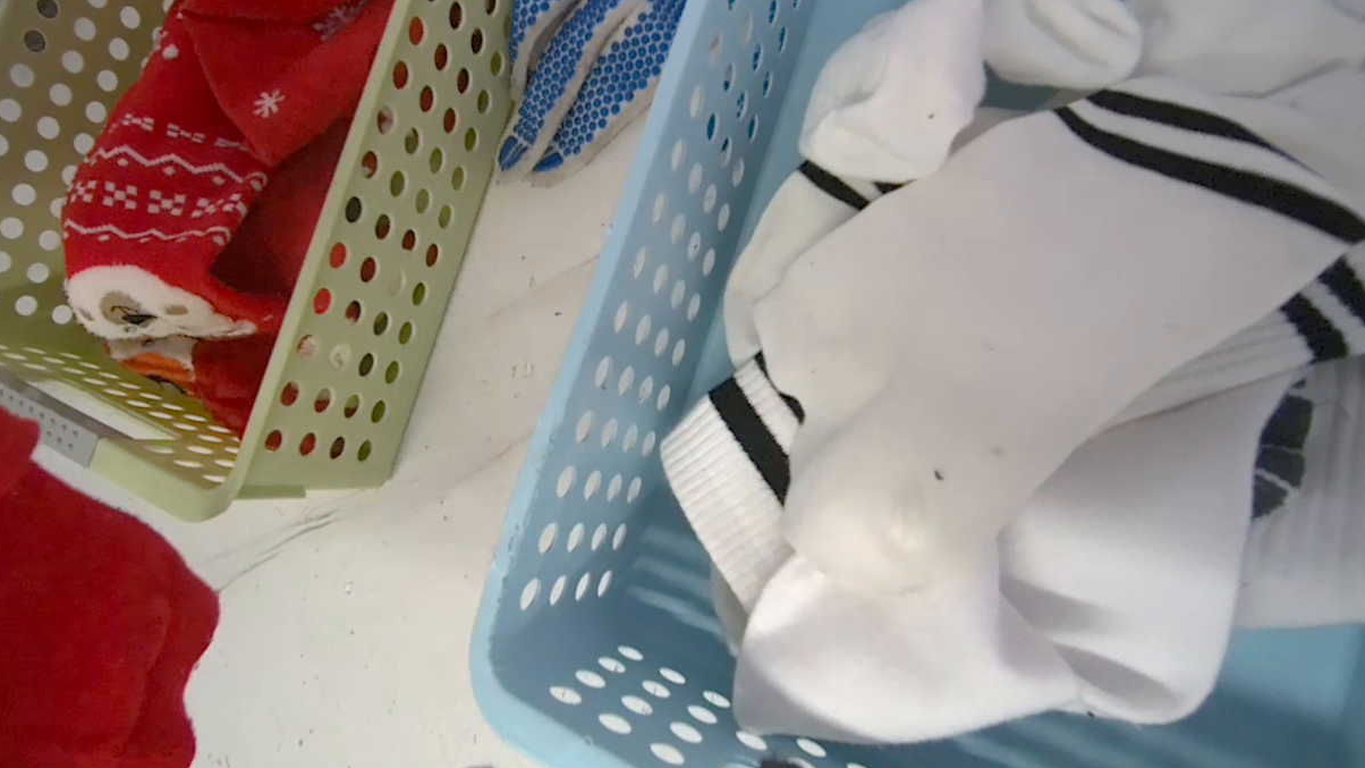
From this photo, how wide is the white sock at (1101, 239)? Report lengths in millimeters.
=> 70 mm
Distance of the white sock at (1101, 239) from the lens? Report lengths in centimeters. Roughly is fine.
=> 18 cm, roughly.
